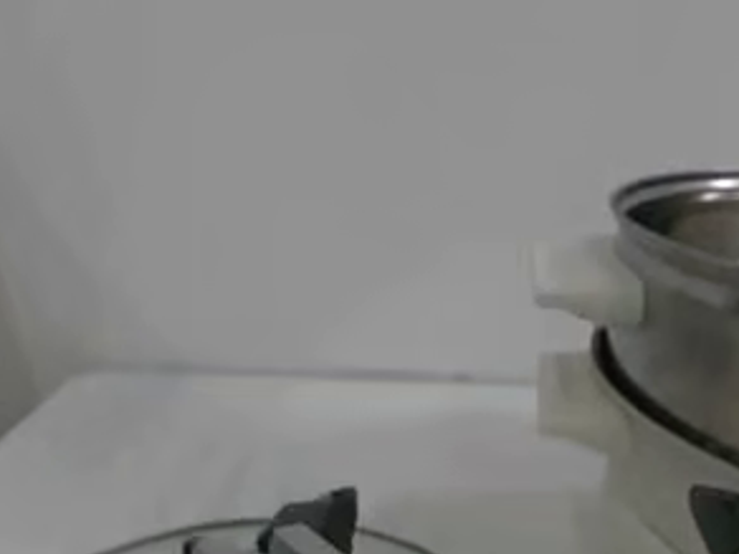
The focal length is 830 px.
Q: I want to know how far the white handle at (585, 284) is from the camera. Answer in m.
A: 0.355m
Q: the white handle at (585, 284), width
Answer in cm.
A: 4.4cm
